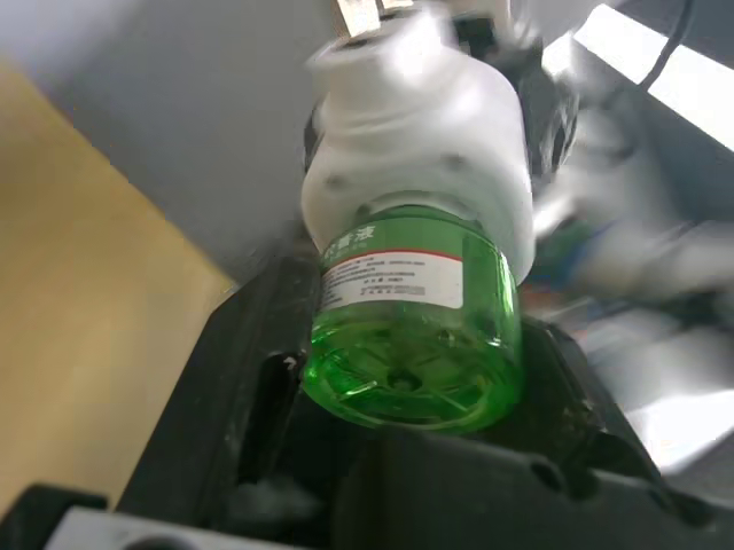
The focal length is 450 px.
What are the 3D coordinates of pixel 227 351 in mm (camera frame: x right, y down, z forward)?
(-22, 12, 71)

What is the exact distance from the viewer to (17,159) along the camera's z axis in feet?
1.466

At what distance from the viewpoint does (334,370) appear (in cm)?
8.6

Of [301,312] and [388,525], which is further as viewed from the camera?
[301,312]

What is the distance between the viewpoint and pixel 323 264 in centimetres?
9.3

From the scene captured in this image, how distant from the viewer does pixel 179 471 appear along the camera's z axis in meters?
0.065

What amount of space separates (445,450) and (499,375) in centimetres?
2.9

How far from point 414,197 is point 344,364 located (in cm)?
3.9

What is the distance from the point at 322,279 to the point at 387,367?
0.070 feet

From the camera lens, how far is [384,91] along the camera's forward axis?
94 millimetres

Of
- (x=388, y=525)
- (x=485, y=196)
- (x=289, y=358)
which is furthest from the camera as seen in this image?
(x=485, y=196)

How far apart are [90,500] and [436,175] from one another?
8.1 centimetres

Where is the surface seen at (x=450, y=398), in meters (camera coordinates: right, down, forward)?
(0.016, 0.024, 0.087)

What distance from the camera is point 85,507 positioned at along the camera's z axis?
54 millimetres

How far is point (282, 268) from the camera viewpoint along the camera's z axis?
8.5cm

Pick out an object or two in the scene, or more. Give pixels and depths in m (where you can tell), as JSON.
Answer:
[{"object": "heater", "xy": [419, 150], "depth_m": 0.096}, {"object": "bottle", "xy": [414, 332]}]

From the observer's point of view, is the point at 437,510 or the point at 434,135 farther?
the point at 434,135

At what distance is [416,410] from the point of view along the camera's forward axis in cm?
9.0
